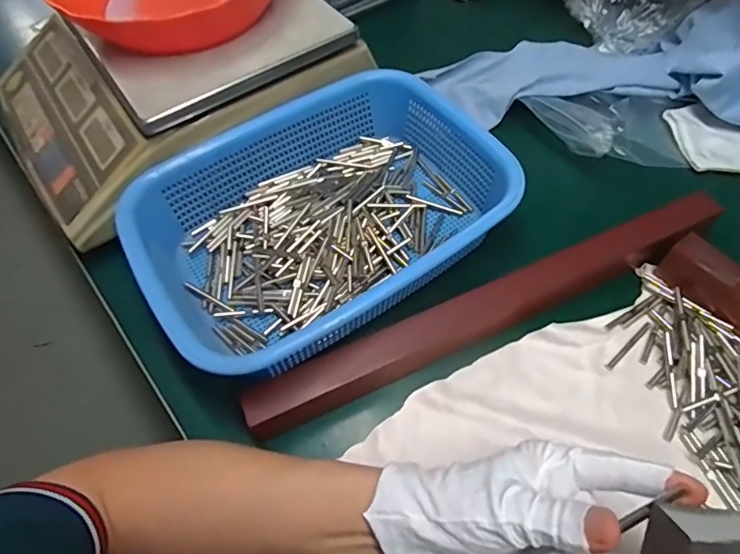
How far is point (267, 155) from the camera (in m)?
0.38
